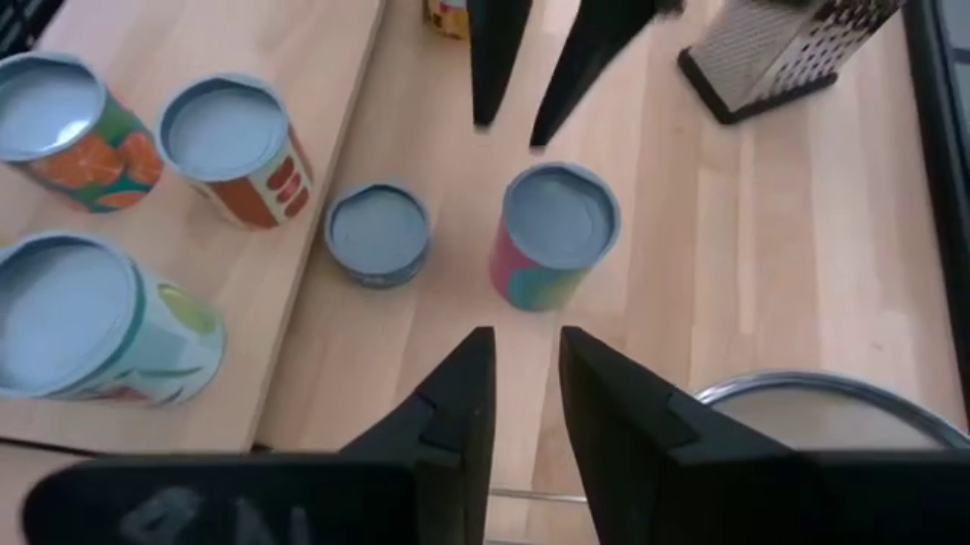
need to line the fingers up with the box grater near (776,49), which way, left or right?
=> Right
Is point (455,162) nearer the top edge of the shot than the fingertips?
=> Yes
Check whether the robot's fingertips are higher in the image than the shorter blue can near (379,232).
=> No
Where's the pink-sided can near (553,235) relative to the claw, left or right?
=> Right
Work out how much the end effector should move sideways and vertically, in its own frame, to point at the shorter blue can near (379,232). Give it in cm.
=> Left by 7.8cm, down by 3.1cm
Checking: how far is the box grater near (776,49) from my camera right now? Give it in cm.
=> 34.3cm
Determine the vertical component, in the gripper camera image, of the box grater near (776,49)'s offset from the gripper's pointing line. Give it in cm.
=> Up by 8.3cm
